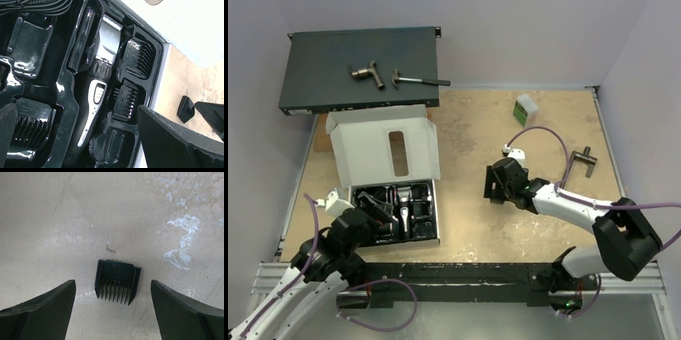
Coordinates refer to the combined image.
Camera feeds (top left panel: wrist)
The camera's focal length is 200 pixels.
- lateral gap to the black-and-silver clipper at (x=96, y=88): 18 mm right.
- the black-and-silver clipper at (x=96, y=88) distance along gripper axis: 57 mm.
